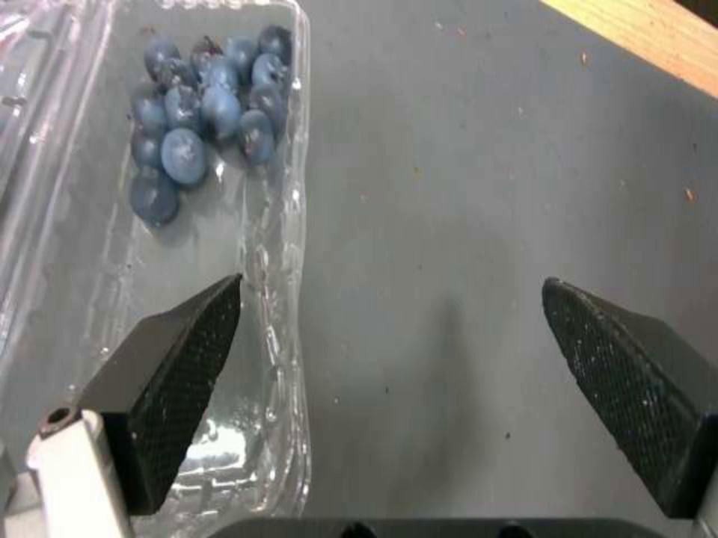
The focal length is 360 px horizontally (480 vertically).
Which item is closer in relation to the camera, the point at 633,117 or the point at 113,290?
the point at 113,290

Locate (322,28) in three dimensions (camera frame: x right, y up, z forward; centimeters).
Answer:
(-2.6, 12.4, 24.1)

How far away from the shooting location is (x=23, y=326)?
149 mm

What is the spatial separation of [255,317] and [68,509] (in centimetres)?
10.6

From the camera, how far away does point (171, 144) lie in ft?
0.530

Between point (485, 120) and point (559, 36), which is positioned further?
point (559, 36)

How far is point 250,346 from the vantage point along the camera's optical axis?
157 mm

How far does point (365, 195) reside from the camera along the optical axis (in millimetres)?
193

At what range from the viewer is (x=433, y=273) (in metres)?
0.180

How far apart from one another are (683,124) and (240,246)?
0.971ft

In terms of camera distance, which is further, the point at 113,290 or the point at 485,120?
the point at 485,120

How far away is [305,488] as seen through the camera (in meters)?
0.139

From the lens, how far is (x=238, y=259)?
171 mm

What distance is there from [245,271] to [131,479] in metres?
0.105

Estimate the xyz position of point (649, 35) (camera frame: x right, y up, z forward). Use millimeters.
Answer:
(228, 143, 284)

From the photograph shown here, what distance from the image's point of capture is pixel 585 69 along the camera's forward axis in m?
0.257

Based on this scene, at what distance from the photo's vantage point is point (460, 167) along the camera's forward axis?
0.208m

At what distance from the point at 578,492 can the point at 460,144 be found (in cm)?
14.5

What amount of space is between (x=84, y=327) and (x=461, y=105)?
0.219 m

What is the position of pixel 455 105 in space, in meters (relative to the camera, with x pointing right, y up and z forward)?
(0.059, 0.080, 0.227)

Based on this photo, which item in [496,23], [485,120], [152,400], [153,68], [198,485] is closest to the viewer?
[152,400]

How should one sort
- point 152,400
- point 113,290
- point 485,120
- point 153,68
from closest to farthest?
1. point 152,400
2. point 113,290
3. point 153,68
4. point 485,120

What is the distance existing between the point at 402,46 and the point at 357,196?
4.08 inches
